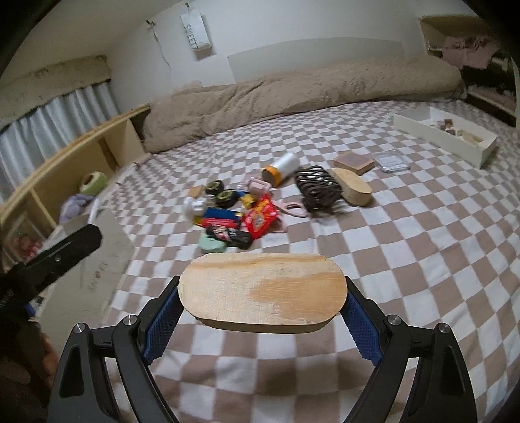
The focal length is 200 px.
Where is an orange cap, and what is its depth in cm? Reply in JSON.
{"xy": [275, 176], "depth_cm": 37.5}
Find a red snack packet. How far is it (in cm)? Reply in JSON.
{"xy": [260, 220], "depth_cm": 30.4}
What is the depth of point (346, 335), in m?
0.155
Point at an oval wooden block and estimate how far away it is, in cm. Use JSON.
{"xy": [263, 292], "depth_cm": 9.0}
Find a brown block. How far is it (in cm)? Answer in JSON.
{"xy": [354, 161], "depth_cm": 36.8}
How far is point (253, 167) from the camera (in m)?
0.492
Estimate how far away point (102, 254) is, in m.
0.274
